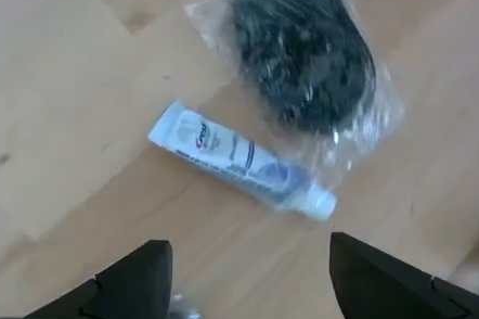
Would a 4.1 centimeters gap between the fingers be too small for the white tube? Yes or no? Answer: No.
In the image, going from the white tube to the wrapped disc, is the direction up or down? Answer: Up.
